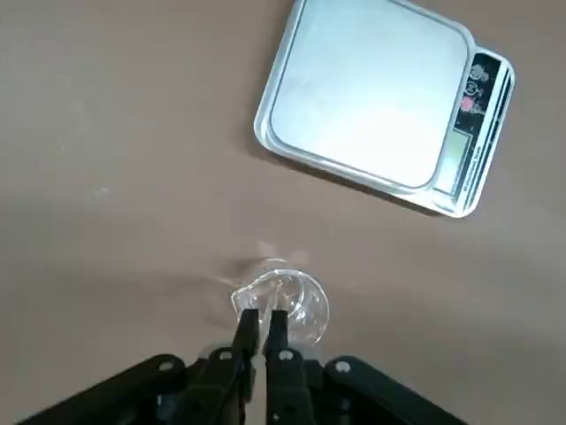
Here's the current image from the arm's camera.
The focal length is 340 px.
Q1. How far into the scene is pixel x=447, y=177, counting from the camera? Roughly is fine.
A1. 29 cm from the camera.

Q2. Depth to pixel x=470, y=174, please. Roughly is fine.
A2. Its depth is about 30 cm.

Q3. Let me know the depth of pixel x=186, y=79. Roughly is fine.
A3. The depth is 28 cm.

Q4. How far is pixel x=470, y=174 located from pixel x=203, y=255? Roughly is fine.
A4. 24 cm or so.

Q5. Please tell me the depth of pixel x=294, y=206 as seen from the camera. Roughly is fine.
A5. Roughly 29 cm.

